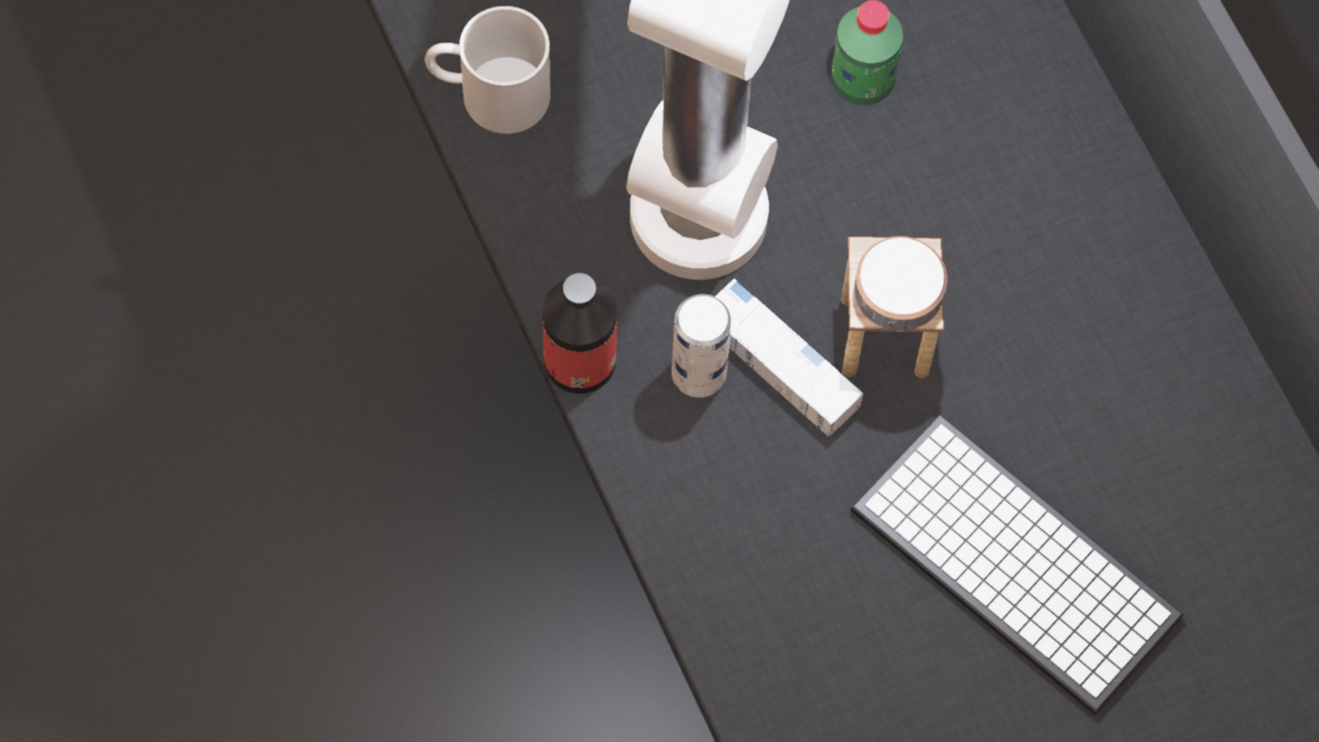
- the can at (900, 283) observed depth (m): 3.1
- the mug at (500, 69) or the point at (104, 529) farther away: point at (104, 529)
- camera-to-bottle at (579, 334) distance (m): 3.1
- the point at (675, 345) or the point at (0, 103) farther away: point at (0, 103)
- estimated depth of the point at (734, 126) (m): 3.0
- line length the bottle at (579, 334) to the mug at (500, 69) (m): 0.4
